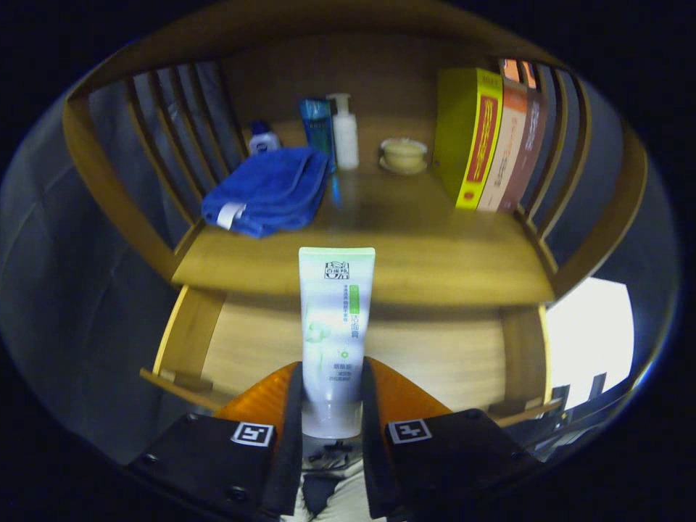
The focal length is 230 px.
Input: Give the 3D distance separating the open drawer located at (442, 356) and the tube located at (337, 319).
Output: 12.1 inches
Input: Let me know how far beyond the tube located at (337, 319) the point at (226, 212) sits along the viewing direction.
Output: 7.8 inches
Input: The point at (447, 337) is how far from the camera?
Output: 14.0 inches
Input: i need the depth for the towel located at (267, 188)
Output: 12.8 inches
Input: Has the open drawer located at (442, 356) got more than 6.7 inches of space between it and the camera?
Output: Yes
